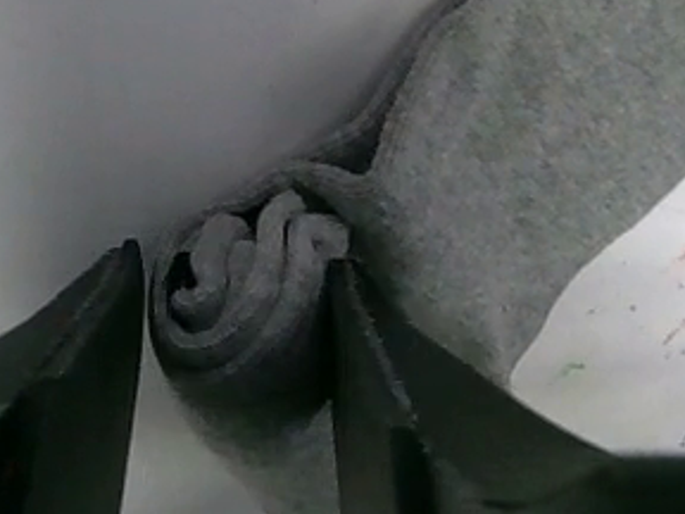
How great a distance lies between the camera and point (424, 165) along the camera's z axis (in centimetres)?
15.7

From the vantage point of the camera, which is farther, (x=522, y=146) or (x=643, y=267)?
(x=643, y=267)

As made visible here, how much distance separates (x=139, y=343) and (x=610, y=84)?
0.308 ft

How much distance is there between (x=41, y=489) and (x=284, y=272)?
0.063 m

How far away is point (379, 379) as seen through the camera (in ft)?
0.312

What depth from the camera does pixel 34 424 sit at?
83mm

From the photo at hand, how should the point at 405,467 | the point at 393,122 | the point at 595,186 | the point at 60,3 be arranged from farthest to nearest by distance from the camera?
the point at 595,186, the point at 393,122, the point at 60,3, the point at 405,467

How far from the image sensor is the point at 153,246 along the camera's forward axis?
0.156 m

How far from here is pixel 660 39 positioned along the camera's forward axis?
16.6 cm

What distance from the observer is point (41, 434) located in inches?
3.36

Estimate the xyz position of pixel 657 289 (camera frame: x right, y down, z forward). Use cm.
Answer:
(7.4, 0.7, 22.6)

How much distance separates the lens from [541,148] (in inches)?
6.66

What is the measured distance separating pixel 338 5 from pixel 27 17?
4.7cm

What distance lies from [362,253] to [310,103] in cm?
2.6

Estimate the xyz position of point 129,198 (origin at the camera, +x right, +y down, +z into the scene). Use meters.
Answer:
(-0.034, -0.009, 0.148)

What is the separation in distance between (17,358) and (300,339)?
0.053 metres

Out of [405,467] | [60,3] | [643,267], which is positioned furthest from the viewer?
[643,267]

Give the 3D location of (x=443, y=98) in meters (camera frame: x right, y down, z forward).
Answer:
(0.016, -0.026, 0.153)

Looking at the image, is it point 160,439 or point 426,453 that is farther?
point 160,439

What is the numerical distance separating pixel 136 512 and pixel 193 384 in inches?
2.66

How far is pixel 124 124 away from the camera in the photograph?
139 mm

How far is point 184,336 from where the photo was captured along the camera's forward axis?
0.469ft

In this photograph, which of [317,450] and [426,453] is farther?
[317,450]
